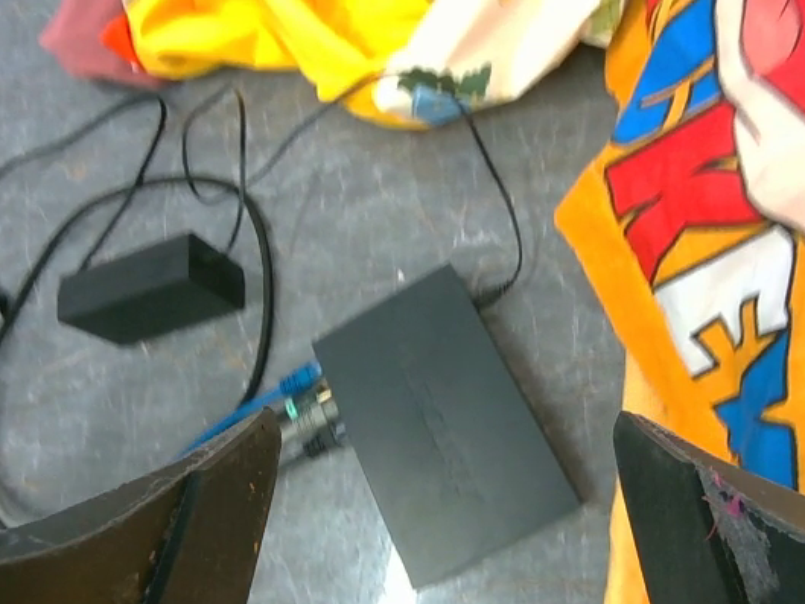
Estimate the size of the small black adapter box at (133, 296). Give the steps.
Actual size ≈ 11.7 cm
Edges: (60, 320), (235, 264)
Size in pixels = √((235 − 60)² + (320 − 264)²) = 184 px
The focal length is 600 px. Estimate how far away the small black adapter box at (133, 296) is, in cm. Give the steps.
Distance = focal length × actual size / size in pixels = 600 × 11.7 / 184 = 38.2 cm
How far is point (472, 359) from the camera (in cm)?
33.6
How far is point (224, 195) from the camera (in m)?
0.45
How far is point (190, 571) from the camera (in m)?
0.10
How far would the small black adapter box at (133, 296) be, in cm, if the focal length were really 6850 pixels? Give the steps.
Distance = focal length × actual size / size in pixels = 6850 × 11.7 / 184 = 435.6 cm
